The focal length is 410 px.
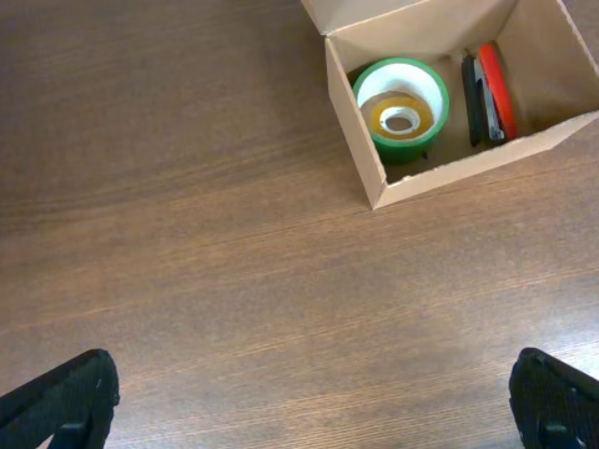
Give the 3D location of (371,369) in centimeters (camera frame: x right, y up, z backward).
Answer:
(6.8, -13.7, -37.8)

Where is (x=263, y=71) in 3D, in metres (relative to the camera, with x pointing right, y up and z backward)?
(-0.039, 0.168, -0.449)

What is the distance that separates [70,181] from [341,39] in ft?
1.06

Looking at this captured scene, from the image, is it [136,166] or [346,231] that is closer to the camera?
[346,231]

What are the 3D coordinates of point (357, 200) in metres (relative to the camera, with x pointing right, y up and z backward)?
(0.059, 0.025, -0.410)

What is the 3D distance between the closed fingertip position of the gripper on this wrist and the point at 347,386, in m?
0.31

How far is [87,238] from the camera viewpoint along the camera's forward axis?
0.43 meters

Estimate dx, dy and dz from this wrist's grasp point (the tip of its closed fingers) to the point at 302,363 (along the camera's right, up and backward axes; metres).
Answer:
(0.000, -0.099, -0.291)

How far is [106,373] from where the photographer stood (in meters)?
0.09

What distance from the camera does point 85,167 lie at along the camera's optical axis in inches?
17.73

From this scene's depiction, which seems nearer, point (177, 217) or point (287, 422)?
point (287, 422)

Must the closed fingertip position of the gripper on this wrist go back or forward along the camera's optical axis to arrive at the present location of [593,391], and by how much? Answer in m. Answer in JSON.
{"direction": "back", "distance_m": 0.027}

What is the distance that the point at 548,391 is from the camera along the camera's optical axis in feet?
0.26

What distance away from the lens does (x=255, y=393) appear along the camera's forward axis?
386mm

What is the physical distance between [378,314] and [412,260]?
6.3 centimetres

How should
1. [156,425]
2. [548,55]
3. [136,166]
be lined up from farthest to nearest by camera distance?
[136,166]
[156,425]
[548,55]

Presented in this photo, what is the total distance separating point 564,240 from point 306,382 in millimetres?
285

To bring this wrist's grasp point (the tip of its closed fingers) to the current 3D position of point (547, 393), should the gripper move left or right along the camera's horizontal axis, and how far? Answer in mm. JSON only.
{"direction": "right", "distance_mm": 47}

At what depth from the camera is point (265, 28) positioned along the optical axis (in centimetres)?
45.9

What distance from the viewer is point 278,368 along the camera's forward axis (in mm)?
388

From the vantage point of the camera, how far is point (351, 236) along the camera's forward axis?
1.324ft

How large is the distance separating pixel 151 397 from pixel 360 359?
20.5 cm

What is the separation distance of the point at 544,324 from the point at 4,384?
1.741 ft

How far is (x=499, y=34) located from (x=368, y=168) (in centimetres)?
22.5

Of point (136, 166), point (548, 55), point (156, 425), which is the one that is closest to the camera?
point (548, 55)

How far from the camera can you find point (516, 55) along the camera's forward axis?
40.2cm

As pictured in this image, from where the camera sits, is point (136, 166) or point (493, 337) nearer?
point (493, 337)
